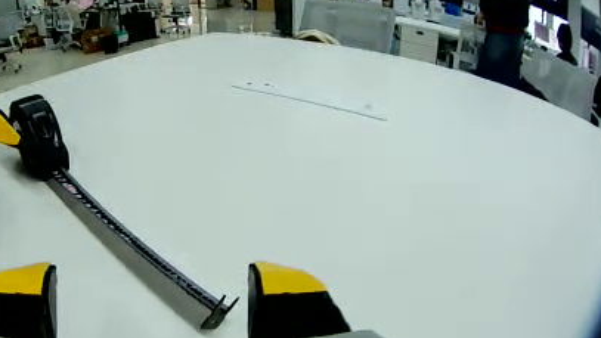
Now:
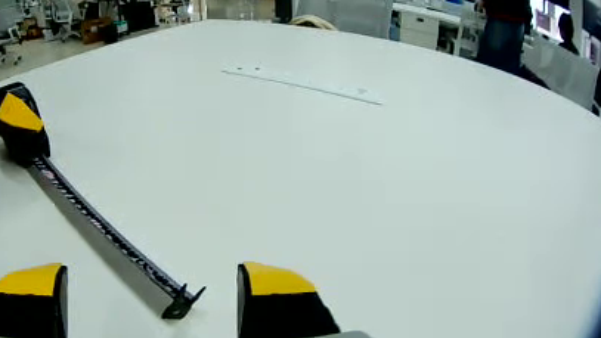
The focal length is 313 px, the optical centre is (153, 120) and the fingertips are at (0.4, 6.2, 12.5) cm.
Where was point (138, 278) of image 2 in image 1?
[168, 289]
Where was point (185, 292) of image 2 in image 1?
[222, 304]
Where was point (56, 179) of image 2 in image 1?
[79, 193]
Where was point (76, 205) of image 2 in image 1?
[102, 220]
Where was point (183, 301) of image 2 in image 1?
[219, 312]
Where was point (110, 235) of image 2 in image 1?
[138, 248]
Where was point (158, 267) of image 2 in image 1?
[191, 280]
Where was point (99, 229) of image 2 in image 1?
[127, 242]
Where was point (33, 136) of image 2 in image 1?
[39, 149]
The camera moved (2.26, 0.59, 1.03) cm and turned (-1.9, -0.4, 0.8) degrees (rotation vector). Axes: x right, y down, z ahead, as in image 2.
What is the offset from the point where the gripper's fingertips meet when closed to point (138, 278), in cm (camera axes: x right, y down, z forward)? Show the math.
Same point in image 1: (168, 289)
Lens distortion: too large to triangulate
Estimated depth: about 19.1 cm
Right of the camera: about -1.0 cm
Down from the camera: about 10.6 cm
Offset = (right, down, depth) - fingertips = (-1.0, 10.6, 19.1) - (0.4, 6.2, 12.5) = (-1.4, 4.4, 6.6) cm
Between the fingers? no
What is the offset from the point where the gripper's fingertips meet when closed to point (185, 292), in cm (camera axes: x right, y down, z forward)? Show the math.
Same point in image 1: (222, 304)
Lens distortion: too large to triangulate
Estimated depth: about 16.3 cm
Right of the camera: about 1.9 cm
Down from the camera: about 10.2 cm
Offset = (right, down, depth) - fingertips = (1.9, 10.2, 16.3) - (0.4, 6.2, 12.5) = (1.5, 4.0, 3.8) cm
Between the fingers? no
